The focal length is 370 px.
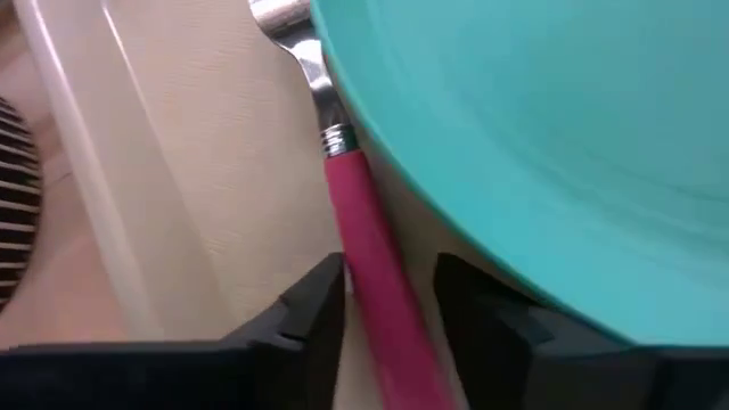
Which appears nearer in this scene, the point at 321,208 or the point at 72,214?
the point at 321,208

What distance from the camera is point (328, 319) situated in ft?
0.246

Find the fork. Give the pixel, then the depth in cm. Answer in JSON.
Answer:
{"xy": [367, 228], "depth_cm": 9.8}

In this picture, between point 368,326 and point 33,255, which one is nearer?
point 368,326

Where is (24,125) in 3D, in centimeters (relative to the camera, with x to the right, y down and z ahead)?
(-13.8, -3.3, 14.7)

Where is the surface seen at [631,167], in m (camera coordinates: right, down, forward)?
(0.068, -0.010, 0.094)

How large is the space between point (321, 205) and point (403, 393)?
5.7cm

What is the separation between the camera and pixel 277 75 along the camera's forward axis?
4.90 inches

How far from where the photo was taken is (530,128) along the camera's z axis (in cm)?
9.9

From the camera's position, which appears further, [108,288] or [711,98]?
[108,288]

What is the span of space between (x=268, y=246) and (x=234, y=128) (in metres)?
0.042

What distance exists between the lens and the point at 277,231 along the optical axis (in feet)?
0.379

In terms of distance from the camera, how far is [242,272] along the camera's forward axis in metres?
0.115

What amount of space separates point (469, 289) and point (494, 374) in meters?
0.018

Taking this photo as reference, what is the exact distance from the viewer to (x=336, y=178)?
101 mm

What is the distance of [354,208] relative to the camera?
0.324 feet

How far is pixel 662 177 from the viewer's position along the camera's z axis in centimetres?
9.2
